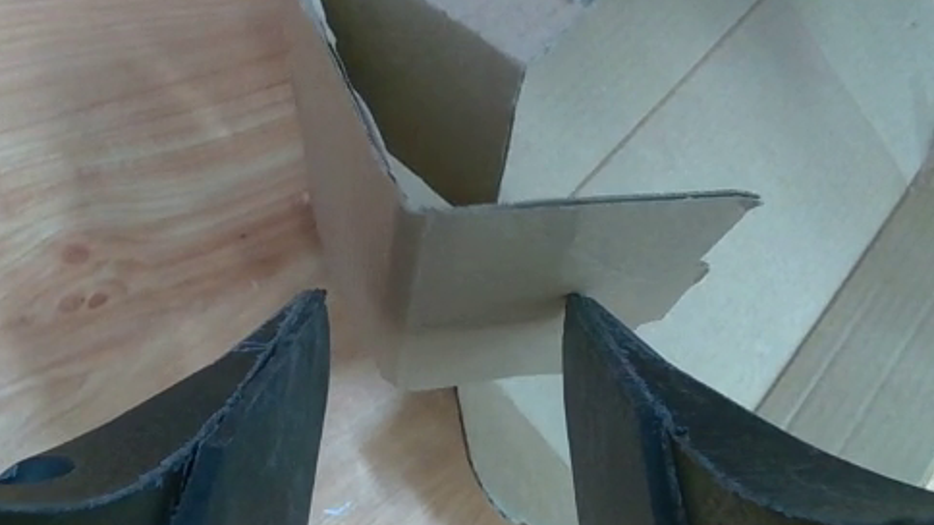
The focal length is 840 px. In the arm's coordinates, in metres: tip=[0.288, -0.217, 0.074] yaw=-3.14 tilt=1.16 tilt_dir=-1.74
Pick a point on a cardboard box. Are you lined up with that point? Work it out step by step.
Cardboard box: pixel (570, 70)
Spot straight below the gripper: (443, 311)
Error right in the picture: about 0.064 m
Error up in the picture: about 0.081 m
Picture right, in the arm's axes = (cos(yaw), sin(yaw)) = (cos(-3.14), sin(-3.14)) = (-1.000, -0.002)
Picture up, in the arm's axes = (-sin(yaw), cos(yaw)) = (0.002, -1.000)
Move = error right * picture right + error up * picture up = 0.064 * (-1.000, -0.002) + 0.081 * (0.002, -1.000) = (-0.064, -0.081) m
Target = tip + move = (0.288, -0.217) + (-0.064, -0.081) = (0.224, -0.298) m
Distance to move = sqrt((-0.064)^2 + (-0.081)^2) = 0.103 m
Lined up (within 0.02 m)? 0.103 >= 0.02, so no
